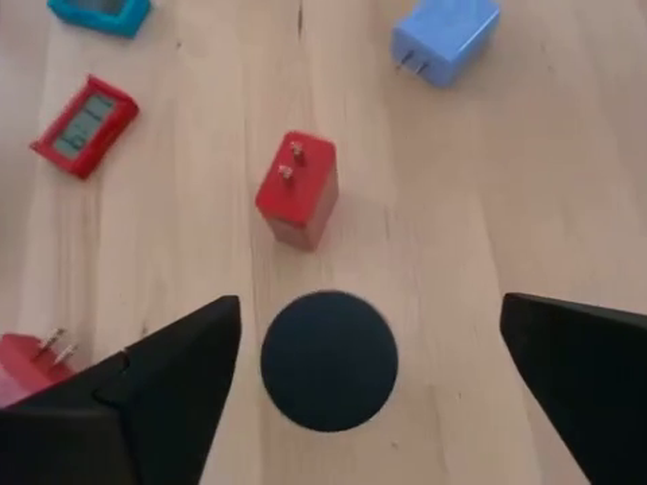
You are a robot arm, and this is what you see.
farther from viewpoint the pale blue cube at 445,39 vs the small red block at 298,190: pale blue cube
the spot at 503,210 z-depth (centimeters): 26
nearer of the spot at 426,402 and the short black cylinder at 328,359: short black cylinder at 328,359
